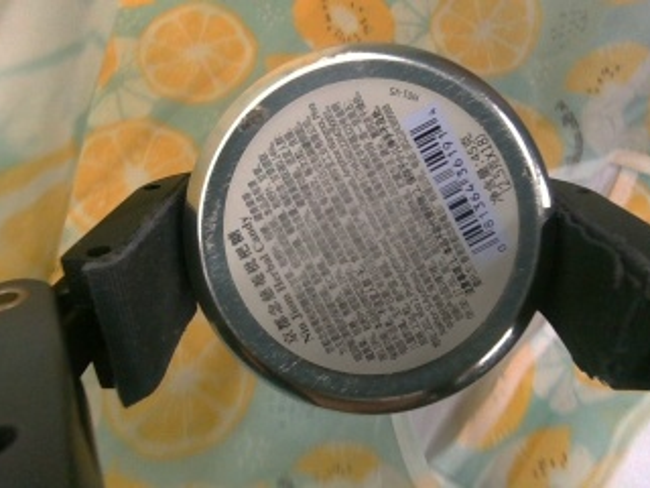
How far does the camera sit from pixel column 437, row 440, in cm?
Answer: Roughly 16.1 centimetres from the viewpoint.
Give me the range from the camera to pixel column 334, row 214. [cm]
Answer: I'd say 7.4 centimetres.
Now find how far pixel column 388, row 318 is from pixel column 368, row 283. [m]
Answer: About 0.007 metres apart.
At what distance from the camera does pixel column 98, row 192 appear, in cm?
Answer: Maybe 16.9 centimetres.
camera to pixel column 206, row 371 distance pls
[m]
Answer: Approximately 0.156 metres.
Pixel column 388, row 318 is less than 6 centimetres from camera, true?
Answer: No
